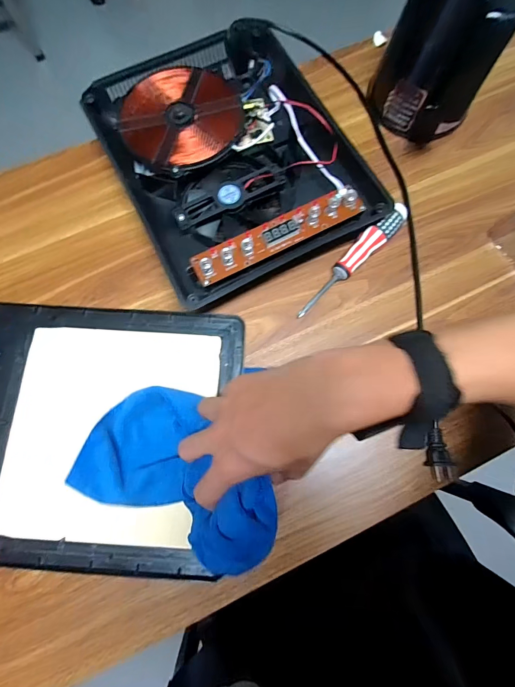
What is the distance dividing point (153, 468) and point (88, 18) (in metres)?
2.22

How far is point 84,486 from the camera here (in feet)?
1.08

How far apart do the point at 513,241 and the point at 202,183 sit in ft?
1.35

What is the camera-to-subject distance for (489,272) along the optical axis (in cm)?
42.5

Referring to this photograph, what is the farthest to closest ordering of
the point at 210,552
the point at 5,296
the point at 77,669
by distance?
the point at 5,296
the point at 77,669
the point at 210,552

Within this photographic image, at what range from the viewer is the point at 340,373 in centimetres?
21.8

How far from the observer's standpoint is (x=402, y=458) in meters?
0.36

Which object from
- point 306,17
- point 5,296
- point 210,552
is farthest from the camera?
point 306,17

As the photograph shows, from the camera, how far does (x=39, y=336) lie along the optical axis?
400 mm

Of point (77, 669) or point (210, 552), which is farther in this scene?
point (77, 669)

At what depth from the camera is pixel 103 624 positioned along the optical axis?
1.083ft

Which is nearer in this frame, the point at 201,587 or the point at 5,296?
the point at 201,587

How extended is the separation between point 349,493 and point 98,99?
580 mm

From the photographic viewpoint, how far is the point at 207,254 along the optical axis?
372 millimetres

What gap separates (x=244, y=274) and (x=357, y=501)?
0.28 metres

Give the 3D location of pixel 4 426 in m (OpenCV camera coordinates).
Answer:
(-0.282, 0.093, 0.370)

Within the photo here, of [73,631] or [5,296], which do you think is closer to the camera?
[73,631]

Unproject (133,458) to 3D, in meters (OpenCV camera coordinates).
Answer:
(-0.126, 0.117, 0.337)

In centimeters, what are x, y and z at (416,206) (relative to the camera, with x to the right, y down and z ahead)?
(21.8, -18.8, 45.5)

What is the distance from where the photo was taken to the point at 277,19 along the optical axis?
1.58 metres

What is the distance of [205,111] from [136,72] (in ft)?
0.40

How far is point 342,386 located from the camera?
8.47 inches

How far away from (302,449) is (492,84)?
659mm
